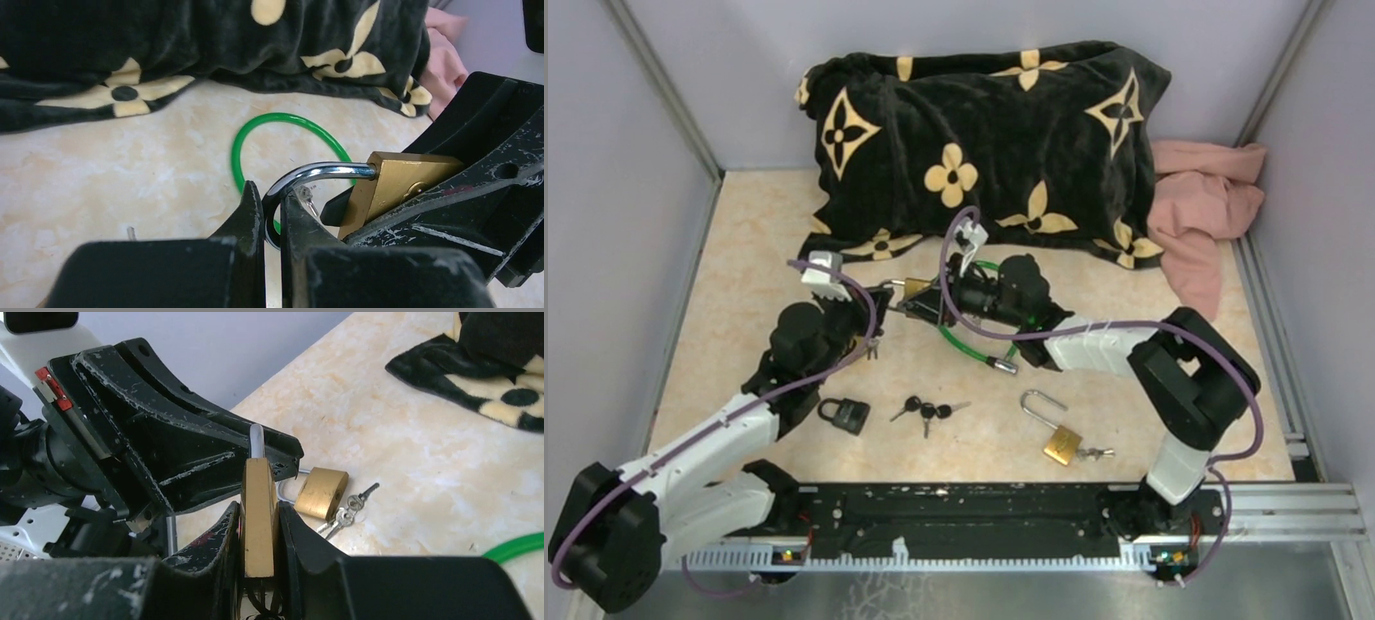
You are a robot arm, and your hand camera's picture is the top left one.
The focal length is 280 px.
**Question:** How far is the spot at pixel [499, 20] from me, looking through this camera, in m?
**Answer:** 0.646 meters.

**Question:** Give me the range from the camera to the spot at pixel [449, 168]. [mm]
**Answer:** 134 millimeters.

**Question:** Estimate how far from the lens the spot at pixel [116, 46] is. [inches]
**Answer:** 11.1 inches.

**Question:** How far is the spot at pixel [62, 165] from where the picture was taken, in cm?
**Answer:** 27.8 centimeters.

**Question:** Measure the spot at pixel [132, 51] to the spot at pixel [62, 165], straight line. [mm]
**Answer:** 137 millimeters.

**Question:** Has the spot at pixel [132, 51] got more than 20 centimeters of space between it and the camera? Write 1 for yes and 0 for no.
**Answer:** 1

